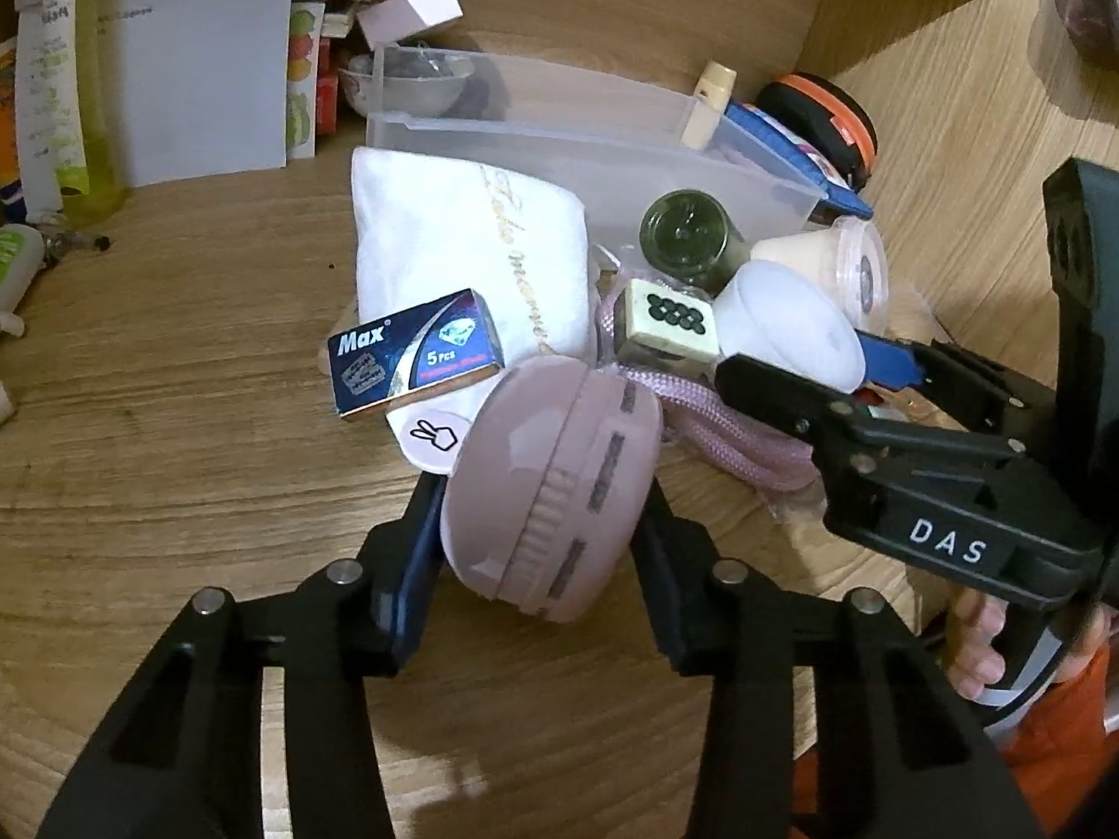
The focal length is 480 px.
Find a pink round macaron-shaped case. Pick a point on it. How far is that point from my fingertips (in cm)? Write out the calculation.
Where the fingertips would meet: at (538, 484), depth: about 13.1 cm
Pink round macaron-shaped case: at (547, 488), depth: about 8.6 cm
Ahead = object depth - fingertip depth = 8.6 - 13.1 = -4.5 cm
Right of the fingertips: about 0.2 cm
Down from the fingertips: about -1.1 cm
Straight-line distance = sqrt(ahead^2 + right^2 + down^2) = sqrt((-4.5)^2 + 0.2^2 + (-1.1)^2) = 4.6 cm
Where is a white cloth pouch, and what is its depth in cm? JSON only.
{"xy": [470, 248], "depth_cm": 14.7}
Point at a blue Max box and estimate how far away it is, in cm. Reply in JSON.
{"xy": [416, 360], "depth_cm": 13.0}
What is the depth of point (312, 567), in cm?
11.3
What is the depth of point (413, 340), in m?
0.132
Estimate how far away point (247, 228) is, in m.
0.209
